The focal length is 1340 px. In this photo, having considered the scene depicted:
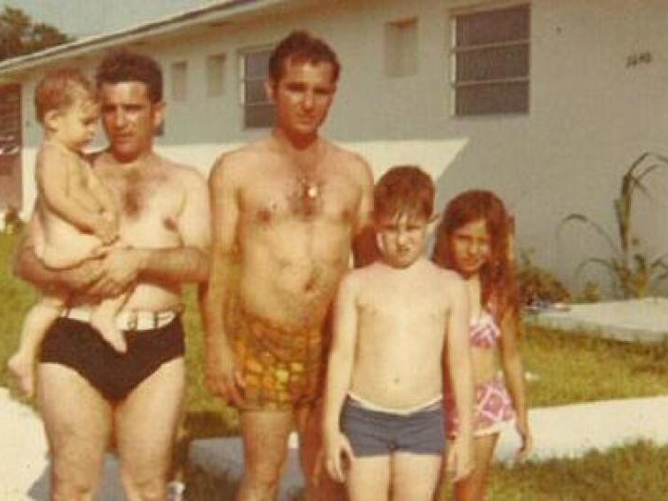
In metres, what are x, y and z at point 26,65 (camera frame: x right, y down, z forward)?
(-6.69, -4.03, 28.99)

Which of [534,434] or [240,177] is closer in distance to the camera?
[240,177]

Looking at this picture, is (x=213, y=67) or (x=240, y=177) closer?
(x=240, y=177)

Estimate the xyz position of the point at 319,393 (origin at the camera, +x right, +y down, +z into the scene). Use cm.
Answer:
(-5, 47, 442)

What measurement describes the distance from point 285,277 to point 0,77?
28.7 m

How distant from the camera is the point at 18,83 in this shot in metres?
32.6

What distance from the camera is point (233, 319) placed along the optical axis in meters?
4.44

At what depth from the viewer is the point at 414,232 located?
4.08 meters

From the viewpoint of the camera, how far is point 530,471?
6.61 meters

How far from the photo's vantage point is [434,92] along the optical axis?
15511 mm

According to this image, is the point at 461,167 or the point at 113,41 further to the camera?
the point at 113,41

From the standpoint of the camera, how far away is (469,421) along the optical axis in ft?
13.7

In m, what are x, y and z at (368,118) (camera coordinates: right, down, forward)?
(0.44, -1.68, 17.09)

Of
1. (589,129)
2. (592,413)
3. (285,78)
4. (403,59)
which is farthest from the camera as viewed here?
(403,59)

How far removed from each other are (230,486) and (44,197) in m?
2.55

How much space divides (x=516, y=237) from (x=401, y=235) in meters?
10.1

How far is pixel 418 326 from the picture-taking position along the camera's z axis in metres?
4.10

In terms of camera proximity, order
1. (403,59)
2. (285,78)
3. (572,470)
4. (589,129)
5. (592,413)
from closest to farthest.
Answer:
(285,78)
(572,470)
(592,413)
(589,129)
(403,59)

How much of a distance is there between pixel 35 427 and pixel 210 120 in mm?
14626

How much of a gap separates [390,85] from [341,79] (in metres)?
1.13

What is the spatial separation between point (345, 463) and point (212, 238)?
84 centimetres

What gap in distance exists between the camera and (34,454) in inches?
285

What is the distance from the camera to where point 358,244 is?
449 cm
